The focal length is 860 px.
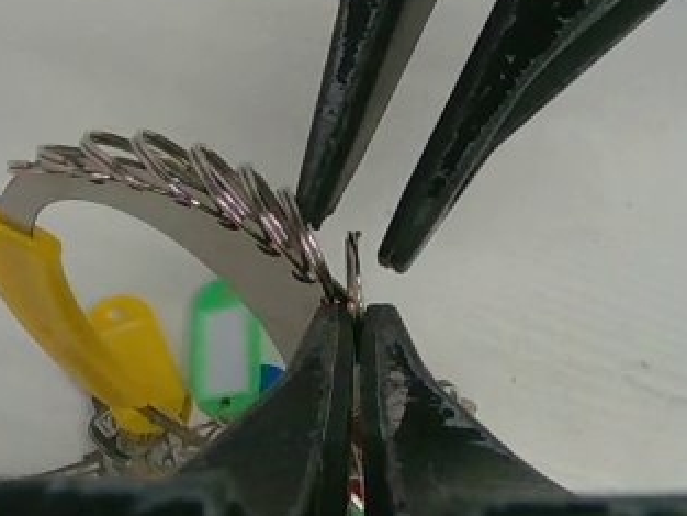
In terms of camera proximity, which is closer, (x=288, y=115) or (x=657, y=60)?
(x=288, y=115)

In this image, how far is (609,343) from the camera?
28.5 cm

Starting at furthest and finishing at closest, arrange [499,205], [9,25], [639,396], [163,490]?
[9,25]
[499,205]
[639,396]
[163,490]

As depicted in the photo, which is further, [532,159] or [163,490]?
[532,159]

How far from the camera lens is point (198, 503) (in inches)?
1.36

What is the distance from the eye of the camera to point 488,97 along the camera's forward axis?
122mm

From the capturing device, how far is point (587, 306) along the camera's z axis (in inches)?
11.48

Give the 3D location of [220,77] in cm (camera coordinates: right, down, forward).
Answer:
(-4.7, -6.9, 32.5)

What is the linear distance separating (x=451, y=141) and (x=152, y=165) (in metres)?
0.049

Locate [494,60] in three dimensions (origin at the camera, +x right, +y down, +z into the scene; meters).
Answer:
(0.021, -0.028, 0.119)

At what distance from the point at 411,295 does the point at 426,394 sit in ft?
0.613

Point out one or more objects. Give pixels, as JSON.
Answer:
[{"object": "keyring", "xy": [178, 174]}]

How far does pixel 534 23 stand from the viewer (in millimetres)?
115

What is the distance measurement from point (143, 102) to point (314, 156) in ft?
0.648

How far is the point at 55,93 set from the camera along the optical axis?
0.316m

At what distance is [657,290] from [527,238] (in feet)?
0.159

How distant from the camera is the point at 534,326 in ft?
0.940

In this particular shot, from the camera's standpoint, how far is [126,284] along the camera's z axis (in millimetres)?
282
